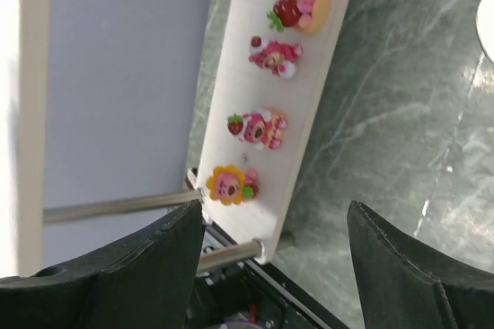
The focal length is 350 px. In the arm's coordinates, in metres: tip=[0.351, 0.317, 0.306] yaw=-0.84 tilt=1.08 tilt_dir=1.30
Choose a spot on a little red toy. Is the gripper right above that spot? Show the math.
Little red toy: at (275, 56)
Going straight down, the gripper lands at: (489, 176)
Offset right in the image: about -0.194 m
Offset up in the image: about 0.134 m
Image right, in the arm's axes = (cos(yaw), sin(yaw)) = (cos(-0.84), sin(-0.84)) = (0.667, -0.745)
Image up, in the arm's axes = (-sin(yaw), cos(yaw)) = (0.745, 0.667)
Move = offset right * image right + offset up * image up = -0.194 * (0.667, -0.745) + 0.134 * (0.745, 0.667) = (-0.030, 0.234) m
New position = tip + move = (0.351, 0.317) + (-0.030, 0.234) = (0.321, 0.551) m
Distance to move = sqrt((-0.030)^2 + 0.234^2) = 0.236 m
Lined up (within 0.02 m)? 0.236 >= 0.02, so no
